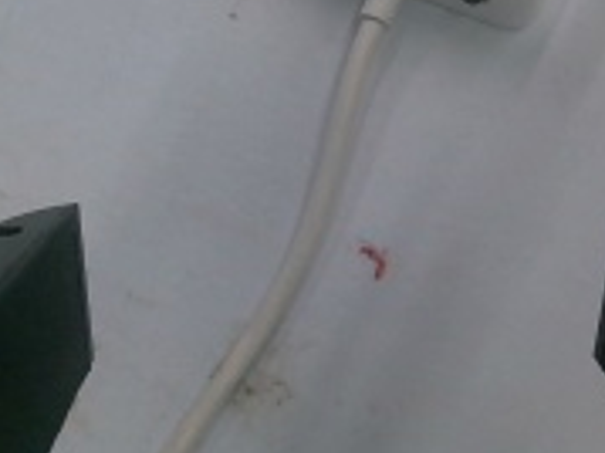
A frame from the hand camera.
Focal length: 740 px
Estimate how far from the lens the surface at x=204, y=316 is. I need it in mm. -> 233
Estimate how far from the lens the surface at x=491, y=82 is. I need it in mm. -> 230
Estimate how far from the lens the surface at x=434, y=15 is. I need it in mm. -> 235
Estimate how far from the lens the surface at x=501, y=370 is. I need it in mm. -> 219
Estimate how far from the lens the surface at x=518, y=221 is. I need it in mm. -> 223
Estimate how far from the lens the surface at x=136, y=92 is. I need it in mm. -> 246
